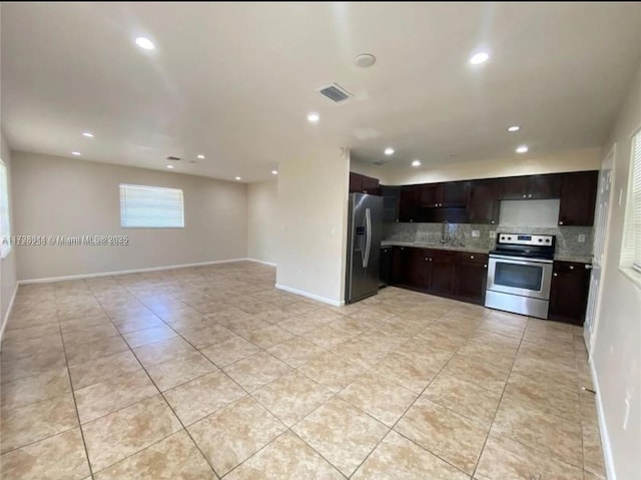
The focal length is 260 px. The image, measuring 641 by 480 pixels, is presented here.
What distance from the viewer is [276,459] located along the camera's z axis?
5.20ft

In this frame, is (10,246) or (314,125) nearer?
(314,125)

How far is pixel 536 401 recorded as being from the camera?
218cm

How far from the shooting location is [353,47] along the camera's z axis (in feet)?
5.63

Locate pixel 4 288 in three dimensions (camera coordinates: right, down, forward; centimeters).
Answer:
(-418, 64, 346)

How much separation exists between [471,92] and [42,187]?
7573 millimetres

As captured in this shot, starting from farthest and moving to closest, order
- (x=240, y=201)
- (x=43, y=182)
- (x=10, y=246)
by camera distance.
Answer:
1. (x=240, y=201)
2. (x=43, y=182)
3. (x=10, y=246)

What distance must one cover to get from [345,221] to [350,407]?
9.23ft

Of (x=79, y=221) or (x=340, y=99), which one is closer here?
(x=340, y=99)

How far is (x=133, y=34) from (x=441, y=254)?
16.8 ft

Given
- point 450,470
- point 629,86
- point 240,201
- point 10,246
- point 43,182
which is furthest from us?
point 240,201

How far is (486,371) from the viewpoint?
260 cm

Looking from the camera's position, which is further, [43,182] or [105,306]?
[43,182]

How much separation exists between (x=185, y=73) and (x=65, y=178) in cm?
549

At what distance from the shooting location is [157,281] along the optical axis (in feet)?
19.3

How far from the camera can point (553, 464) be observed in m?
1.60

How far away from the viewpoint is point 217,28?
5.16 ft

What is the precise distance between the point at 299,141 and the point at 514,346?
3.88m

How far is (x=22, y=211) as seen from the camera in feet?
16.7

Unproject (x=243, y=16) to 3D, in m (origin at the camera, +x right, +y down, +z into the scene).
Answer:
(-0.42, -1.23, 1.44)

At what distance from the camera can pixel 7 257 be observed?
151 inches

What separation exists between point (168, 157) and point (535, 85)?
5785mm

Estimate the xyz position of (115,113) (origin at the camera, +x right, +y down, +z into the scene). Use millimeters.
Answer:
(-2378, -1465, 3035)
